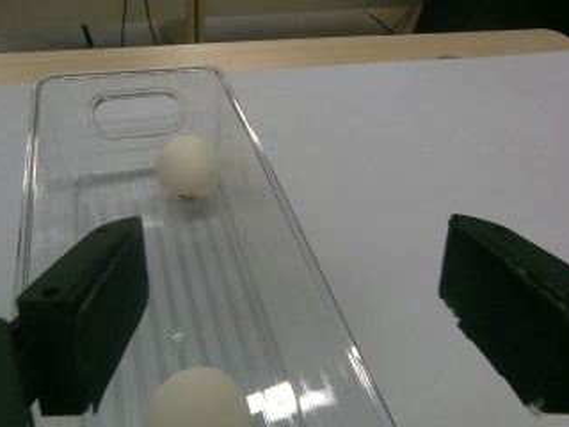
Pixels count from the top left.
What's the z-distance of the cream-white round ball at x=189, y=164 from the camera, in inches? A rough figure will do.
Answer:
Approx. 9 in.
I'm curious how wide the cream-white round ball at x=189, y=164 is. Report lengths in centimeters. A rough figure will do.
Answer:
Approx. 4 cm.
